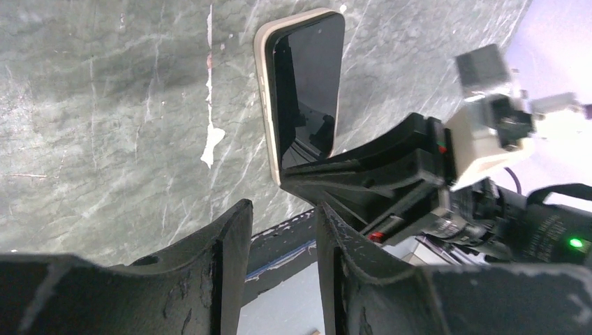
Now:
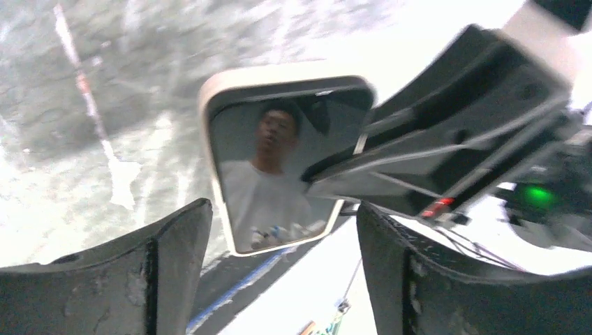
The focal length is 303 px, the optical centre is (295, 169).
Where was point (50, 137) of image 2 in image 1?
[179, 96]
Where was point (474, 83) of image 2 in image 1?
moved
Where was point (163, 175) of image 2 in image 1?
[238, 146]
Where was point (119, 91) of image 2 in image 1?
[228, 71]
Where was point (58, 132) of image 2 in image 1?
[184, 94]
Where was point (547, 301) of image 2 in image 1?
on the gripper
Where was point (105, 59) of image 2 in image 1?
[226, 46]
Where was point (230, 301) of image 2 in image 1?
[258, 279]
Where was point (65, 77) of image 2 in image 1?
[200, 54]
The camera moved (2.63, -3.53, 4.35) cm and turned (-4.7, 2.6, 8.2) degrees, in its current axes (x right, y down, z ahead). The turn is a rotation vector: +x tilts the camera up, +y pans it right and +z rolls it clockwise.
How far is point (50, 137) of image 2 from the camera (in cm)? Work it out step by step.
In image 1: (179, 96)
Lens distortion: small
Corrected for the turn = (179, 96) rotated by (4.7, -2.6, -8.2) degrees = (149, 87)
Parallax in x = 149 - 50 = 99 px
Pixels from centre = 149 - 295 = -146 px
Depth = (focal length * move right - pixels from centre * move ahead) / parallax = (303 * 2.63 - (-146) * 4.35) / 99 = (796.89 - (-635.1)) / 99 = 1431.99 / 99 = 14.5 cm
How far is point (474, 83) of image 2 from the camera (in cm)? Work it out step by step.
In image 1: it moved, so can't triangulate
Depth ~ 15.4 cm
